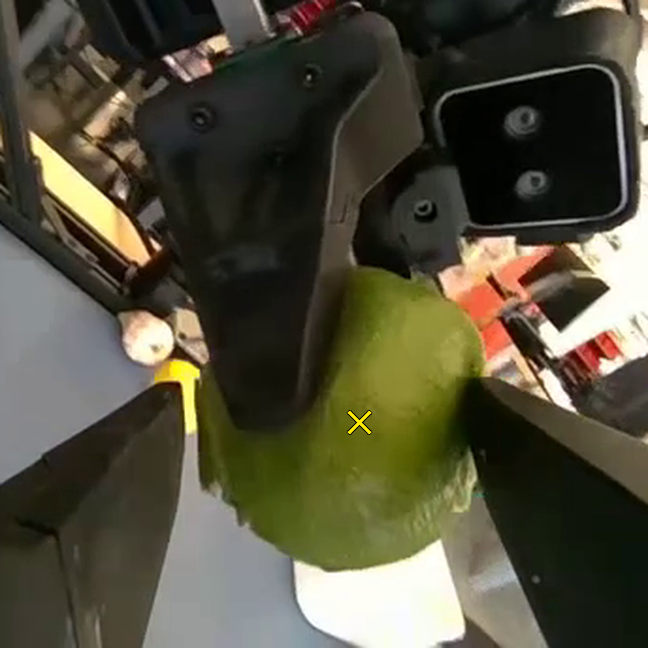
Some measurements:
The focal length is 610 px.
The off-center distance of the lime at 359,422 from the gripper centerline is 0.4 centimeters to the right.
